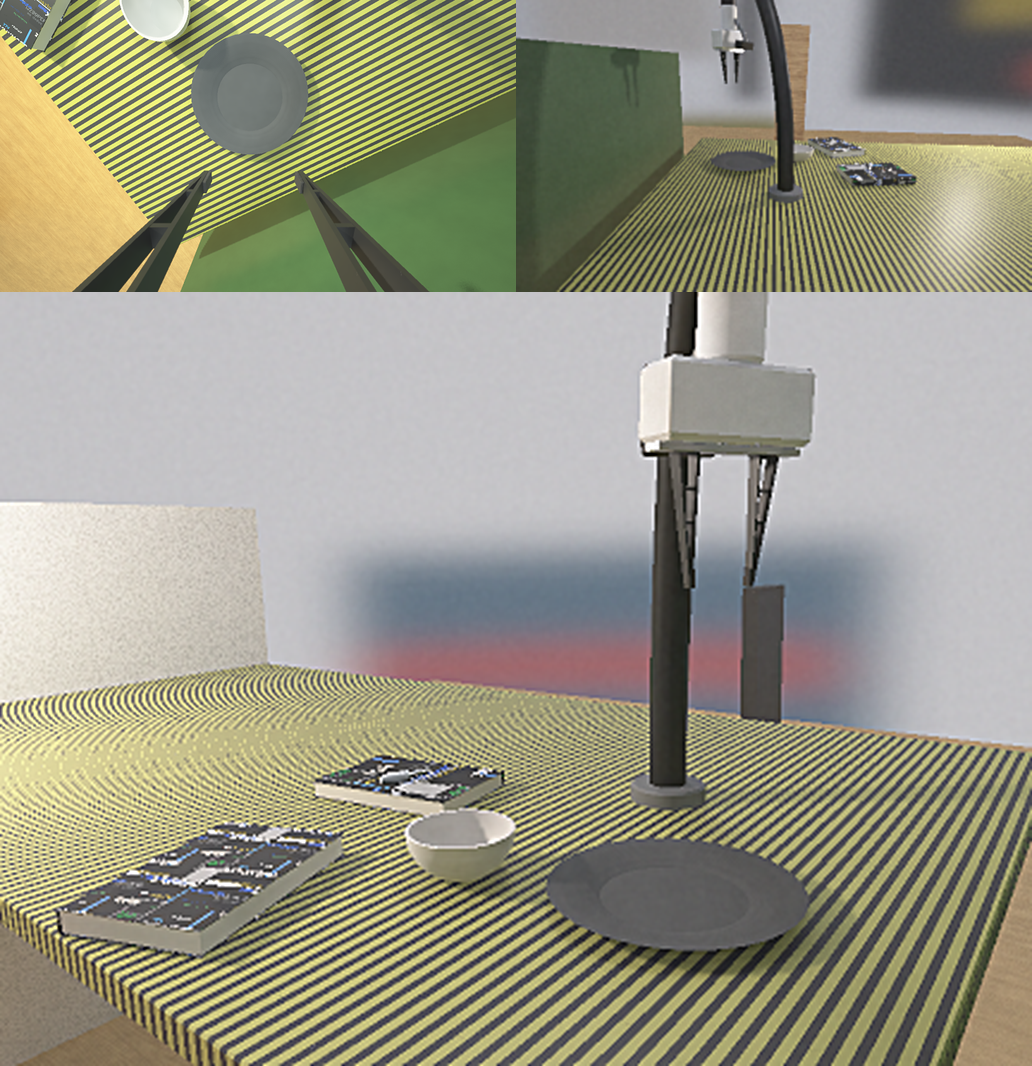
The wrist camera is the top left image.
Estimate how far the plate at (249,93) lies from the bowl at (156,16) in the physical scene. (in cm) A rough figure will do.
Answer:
21 cm
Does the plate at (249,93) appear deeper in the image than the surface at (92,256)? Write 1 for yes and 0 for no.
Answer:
0
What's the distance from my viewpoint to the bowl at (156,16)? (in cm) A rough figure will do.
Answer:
33 cm
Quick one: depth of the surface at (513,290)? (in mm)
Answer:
202 mm
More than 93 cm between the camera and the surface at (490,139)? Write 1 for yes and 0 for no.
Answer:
0
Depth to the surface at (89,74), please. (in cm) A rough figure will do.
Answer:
36 cm
